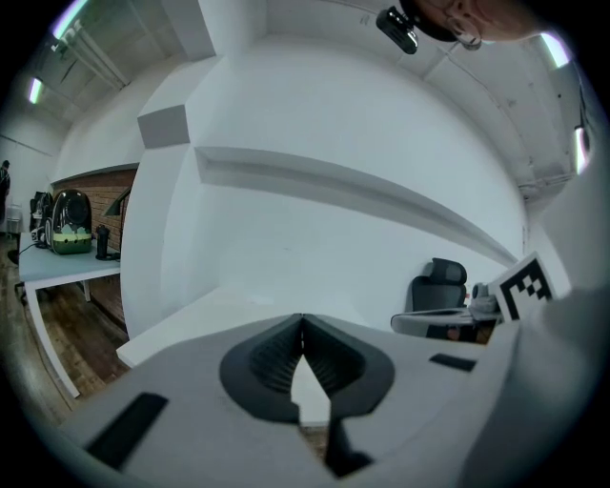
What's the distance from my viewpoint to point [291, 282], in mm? 755mm
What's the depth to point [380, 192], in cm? 78.9cm
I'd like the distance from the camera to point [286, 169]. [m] 0.744m
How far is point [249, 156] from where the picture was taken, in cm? 64.9cm
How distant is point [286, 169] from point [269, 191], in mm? 158mm
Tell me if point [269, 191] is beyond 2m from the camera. no
